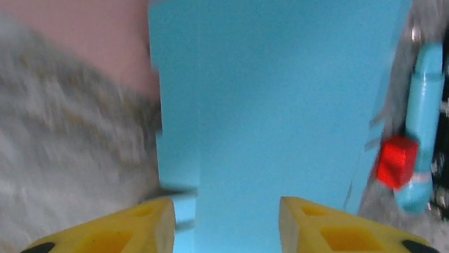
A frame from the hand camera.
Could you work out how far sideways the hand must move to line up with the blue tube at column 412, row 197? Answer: 9.9 inches right.
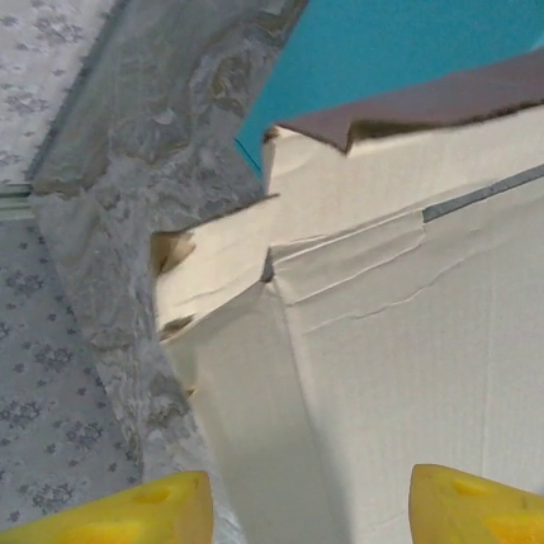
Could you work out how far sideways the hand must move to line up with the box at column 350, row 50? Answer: 1.1 inches right.
